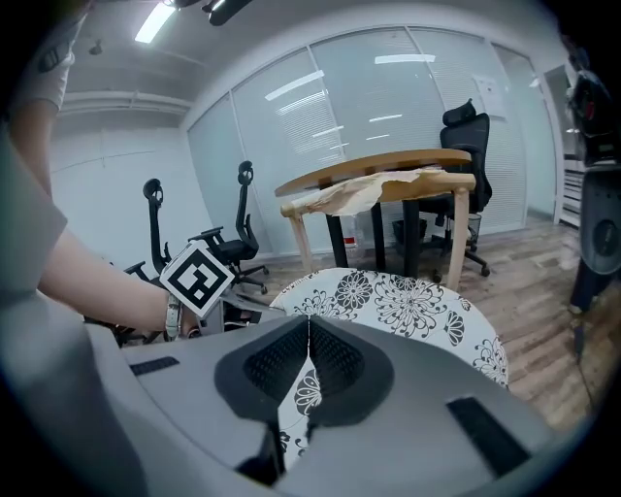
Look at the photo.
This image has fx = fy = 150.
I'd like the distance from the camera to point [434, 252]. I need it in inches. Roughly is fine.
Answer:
Approximately 41 in.
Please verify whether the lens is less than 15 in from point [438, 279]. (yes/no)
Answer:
No.
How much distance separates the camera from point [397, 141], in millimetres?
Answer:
Approximately 1022 mm.
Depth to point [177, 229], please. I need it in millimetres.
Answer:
Approximately 1676 mm.
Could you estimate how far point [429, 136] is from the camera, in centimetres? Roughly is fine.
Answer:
Approximately 89 cm.
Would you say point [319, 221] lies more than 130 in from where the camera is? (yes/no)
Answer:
No.
